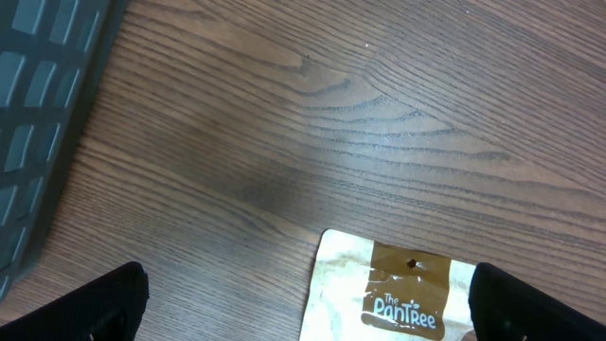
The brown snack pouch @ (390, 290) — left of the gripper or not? No.
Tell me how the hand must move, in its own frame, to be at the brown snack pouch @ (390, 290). 75 mm to the right, then 136 mm down, then 122 mm forward.
